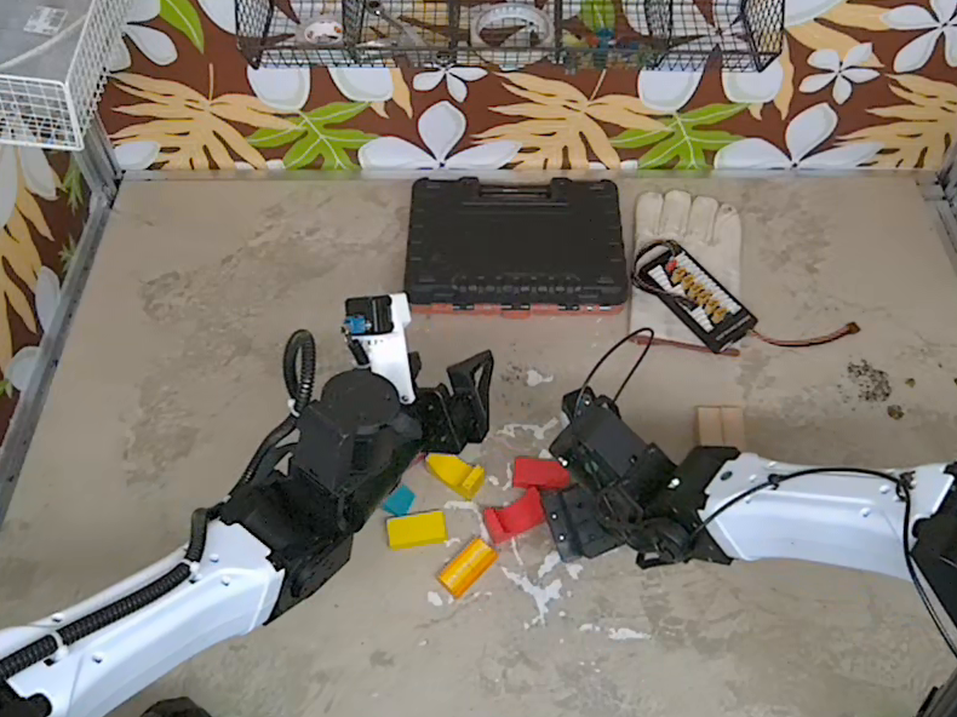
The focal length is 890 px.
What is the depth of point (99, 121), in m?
1.192
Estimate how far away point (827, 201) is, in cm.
121.9
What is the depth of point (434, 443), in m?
0.743
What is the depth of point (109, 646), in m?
0.482
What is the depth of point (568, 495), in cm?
82.5
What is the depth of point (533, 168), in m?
1.270
